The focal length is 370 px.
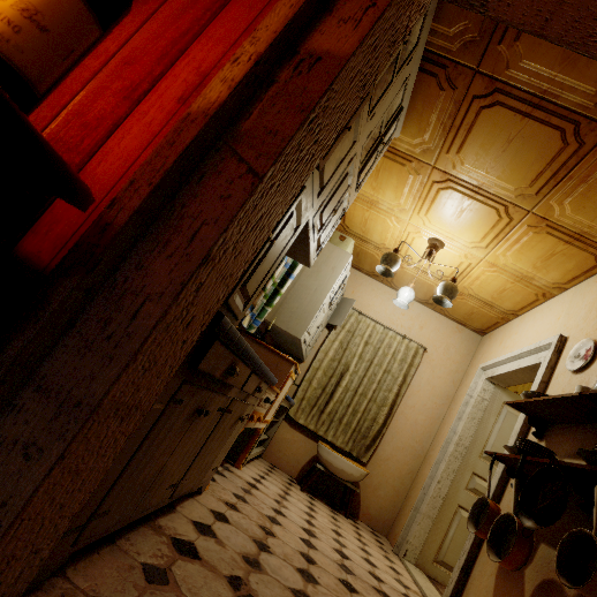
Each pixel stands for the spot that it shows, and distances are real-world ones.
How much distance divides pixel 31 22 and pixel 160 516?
1.73 m

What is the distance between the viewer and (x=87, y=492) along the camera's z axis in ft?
2.69

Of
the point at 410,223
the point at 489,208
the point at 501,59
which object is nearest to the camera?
the point at 501,59

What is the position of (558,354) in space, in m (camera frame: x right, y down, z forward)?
(2.07, 0.45, 2.83)

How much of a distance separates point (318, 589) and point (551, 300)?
10.9 ft

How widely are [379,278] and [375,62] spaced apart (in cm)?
429

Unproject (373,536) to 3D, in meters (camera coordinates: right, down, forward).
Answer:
(0.84, 2.65, 3.90)

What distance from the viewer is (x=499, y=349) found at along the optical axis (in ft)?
13.6

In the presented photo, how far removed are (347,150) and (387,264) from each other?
1.80 meters

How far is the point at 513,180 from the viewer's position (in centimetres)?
272

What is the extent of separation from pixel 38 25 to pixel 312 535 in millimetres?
3026

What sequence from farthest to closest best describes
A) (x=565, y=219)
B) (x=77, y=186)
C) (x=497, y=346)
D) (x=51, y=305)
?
(x=497, y=346), (x=565, y=219), (x=51, y=305), (x=77, y=186)

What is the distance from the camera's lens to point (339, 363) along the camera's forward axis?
4.97m

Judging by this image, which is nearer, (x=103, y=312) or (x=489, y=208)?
(x=103, y=312)

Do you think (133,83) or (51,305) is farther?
(133,83)

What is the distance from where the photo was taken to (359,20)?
39.0 inches

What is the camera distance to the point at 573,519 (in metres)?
1.80

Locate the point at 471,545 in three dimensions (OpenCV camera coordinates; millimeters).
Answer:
(1211, 1729, 2416)

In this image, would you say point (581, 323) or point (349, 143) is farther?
point (581, 323)

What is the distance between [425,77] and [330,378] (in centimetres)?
352

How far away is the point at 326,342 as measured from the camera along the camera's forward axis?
5.02m

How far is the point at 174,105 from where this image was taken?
1.01 m

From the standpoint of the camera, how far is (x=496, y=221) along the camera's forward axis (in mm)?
3149
